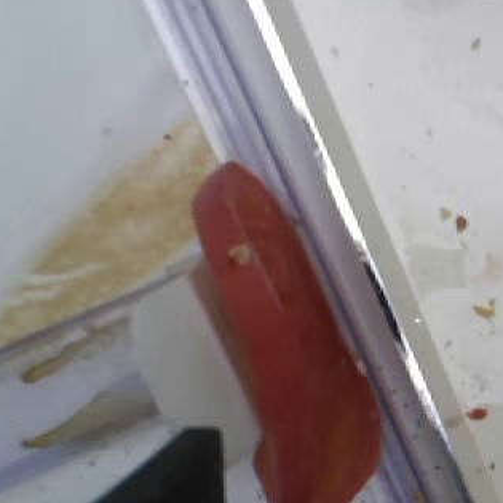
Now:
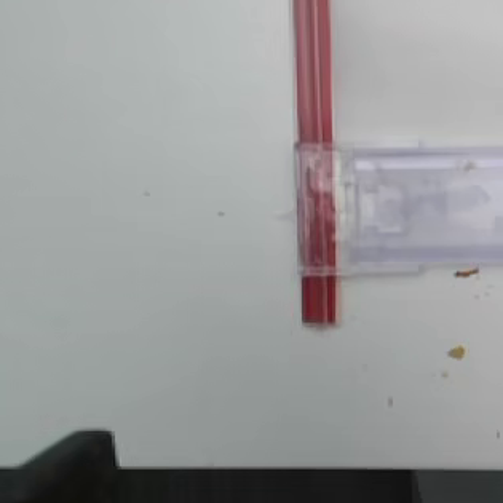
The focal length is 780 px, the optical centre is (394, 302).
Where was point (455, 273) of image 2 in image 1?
out of view
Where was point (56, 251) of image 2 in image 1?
out of view
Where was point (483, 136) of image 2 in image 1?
out of view
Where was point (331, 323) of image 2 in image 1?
out of view
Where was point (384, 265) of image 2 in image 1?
out of view
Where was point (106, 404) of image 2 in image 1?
out of view
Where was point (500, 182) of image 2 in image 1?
out of view
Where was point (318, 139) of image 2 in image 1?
out of view
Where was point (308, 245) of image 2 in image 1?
out of view
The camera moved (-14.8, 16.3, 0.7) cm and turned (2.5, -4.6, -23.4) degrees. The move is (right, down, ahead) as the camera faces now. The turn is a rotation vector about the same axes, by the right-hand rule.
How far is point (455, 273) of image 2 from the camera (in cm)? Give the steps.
Match in image 1: out of view, so can't triangulate
Depth ≈ 23.7 cm
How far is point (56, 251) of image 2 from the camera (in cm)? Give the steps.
Match in image 1: out of view, so can't triangulate
Depth ≈ 23.7 cm
